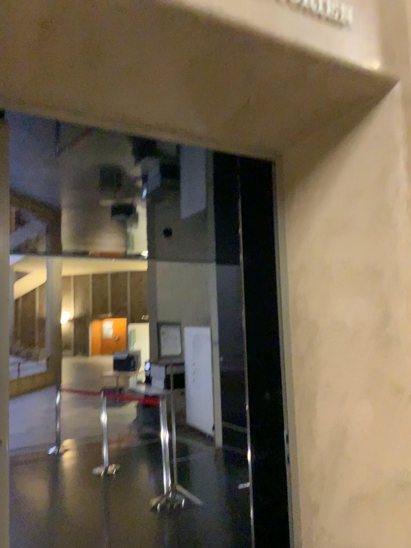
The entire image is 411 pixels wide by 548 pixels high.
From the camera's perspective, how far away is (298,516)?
8.03 ft

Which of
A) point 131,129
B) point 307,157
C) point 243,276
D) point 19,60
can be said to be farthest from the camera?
point 243,276

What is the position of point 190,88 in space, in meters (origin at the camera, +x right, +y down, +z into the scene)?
(-0.06, -0.76, 1.99)

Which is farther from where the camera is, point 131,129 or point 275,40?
point 131,129

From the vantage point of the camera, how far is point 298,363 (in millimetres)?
2432

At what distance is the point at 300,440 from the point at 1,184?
1.81m

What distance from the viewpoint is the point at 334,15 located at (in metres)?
1.91

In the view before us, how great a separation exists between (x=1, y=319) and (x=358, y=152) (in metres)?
1.71

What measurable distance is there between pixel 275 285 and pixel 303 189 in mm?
508

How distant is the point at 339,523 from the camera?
2265 mm

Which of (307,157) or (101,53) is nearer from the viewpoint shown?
(101,53)

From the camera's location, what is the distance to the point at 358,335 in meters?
2.23

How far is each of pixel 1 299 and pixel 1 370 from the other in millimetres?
269

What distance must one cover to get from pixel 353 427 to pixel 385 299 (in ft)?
1.98

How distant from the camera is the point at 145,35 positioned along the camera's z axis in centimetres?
168

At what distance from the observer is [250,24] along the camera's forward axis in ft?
5.64

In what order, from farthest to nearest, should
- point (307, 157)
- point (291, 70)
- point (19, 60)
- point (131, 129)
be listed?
point (307, 157) → point (131, 129) → point (291, 70) → point (19, 60)

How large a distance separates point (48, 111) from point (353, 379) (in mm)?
1752

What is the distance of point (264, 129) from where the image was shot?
2387 mm

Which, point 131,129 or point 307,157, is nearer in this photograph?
point 131,129

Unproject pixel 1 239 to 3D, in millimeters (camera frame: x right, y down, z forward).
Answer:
(-793, -134, 1873)

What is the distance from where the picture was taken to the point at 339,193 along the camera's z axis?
7.60ft

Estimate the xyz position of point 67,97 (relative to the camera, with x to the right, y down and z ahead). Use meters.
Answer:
(-0.55, -0.70, 1.90)
